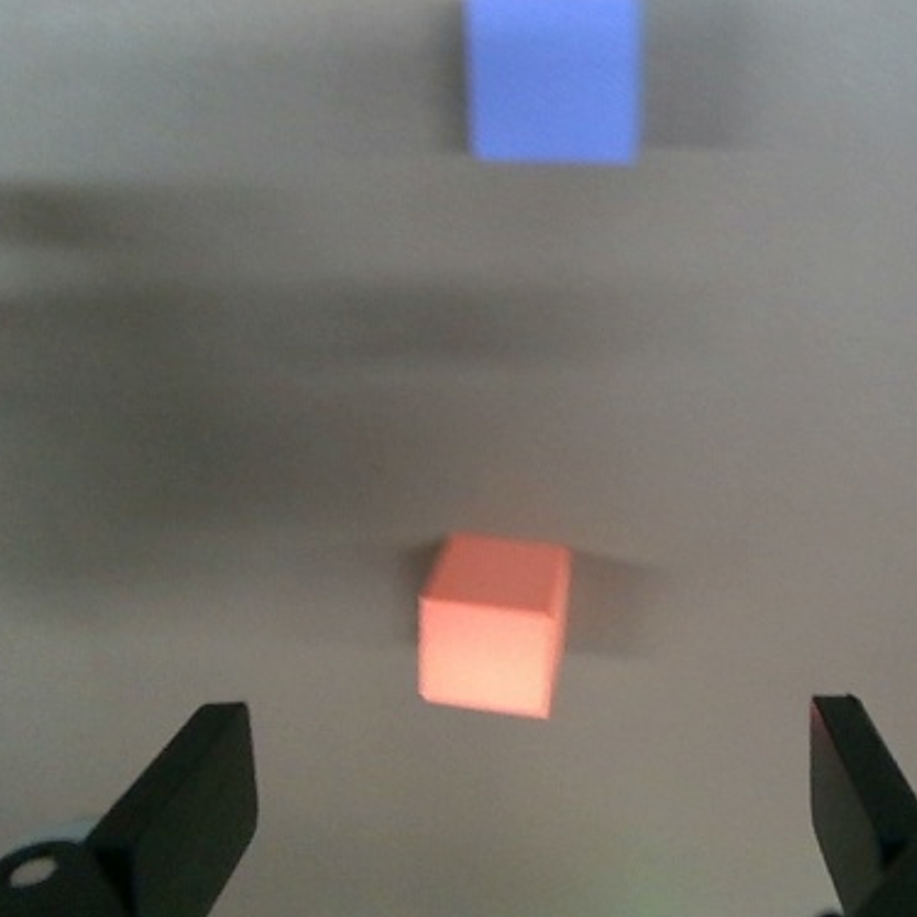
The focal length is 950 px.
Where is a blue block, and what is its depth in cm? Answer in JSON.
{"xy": [553, 59], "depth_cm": 34.2}
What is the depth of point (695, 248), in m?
0.423
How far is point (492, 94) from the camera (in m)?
0.349
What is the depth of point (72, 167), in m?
0.439
